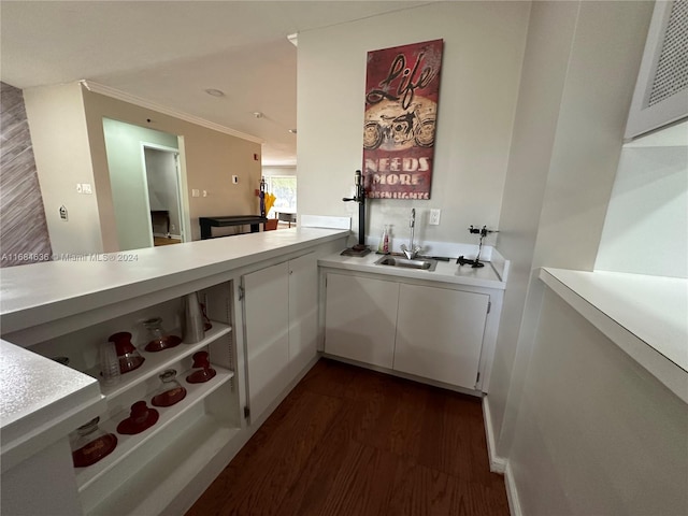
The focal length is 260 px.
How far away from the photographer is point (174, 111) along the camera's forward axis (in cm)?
413

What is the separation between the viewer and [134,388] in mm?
1040

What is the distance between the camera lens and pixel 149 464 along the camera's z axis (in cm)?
107

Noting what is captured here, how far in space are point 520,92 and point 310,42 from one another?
1.59 metres

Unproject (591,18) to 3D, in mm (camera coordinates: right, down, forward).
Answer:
(779, -752, 825)

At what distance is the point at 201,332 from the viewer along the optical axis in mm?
1070

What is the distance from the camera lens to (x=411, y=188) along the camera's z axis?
6.45 feet

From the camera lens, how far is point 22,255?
363cm

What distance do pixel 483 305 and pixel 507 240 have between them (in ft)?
1.30

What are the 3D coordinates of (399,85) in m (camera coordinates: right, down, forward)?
(0.39, -1.23, 1.87)

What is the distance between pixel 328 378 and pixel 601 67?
197 cm

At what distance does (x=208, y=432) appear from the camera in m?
1.24

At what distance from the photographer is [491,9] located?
1.63m

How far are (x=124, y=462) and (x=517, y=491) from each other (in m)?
1.54

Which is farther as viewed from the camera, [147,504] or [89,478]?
[147,504]

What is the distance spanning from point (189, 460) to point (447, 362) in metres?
1.41

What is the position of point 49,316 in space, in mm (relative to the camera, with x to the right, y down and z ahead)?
(-661, 132, 590)

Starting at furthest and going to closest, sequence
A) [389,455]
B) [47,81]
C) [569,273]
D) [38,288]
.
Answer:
1. [47,81]
2. [389,455]
3. [569,273]
4. [38,288]

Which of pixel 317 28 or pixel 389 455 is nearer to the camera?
pixel 389 455

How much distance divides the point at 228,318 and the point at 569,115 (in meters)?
1.50

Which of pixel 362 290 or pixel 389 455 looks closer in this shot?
pixel 389 455

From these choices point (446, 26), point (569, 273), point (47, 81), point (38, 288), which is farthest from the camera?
point (47, 81)

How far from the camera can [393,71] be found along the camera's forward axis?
1.87 meters
